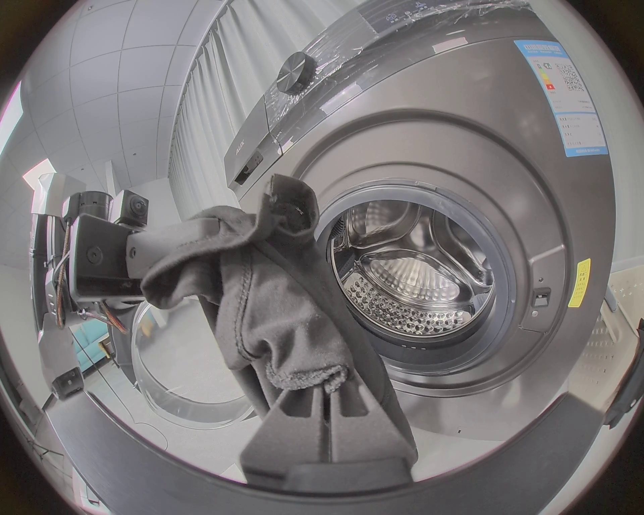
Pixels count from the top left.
Find the distance between the surface at 237,394 and the cloth @ 268,289. Use centimetres.
43.9 cm
What's the distance to the cloth @ 268,289 from the camera position in centimetres?
7.9 cm
Depth estimate for the surface at 295,373, please. Use centimetres.
6.0 cm
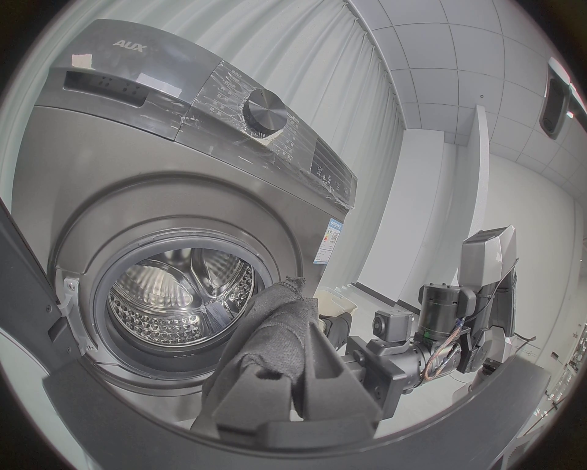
Find the distance between the surface at 283,129 and the surface at 344,178. Use centimetres.
18.9 cm
What's the distance to the surface at 410,289 from the camera position in centimetres?
196.8 cm
Depth estimate for the surface at 344,178, please. Use centimetres.
33.7 cm
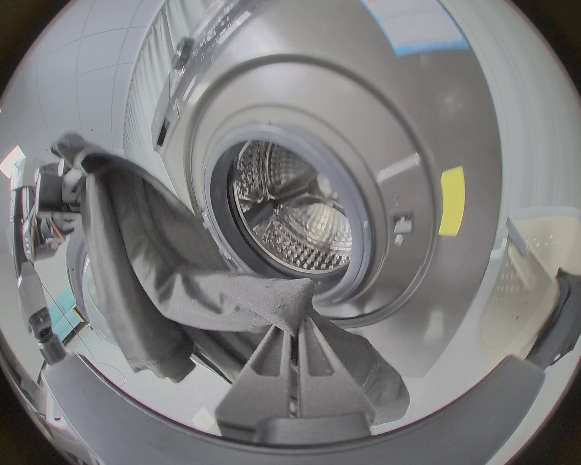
Find the distance between the surface at 247,136 and the surface at 364,120. Use centimetres.
13.7 cm
What's the distance to the surface at 338,143 from the camera position in centimetres?
13.4 cm
Depth estimate for the surface at 364,120, please. Use centimetres.
10.8 cm
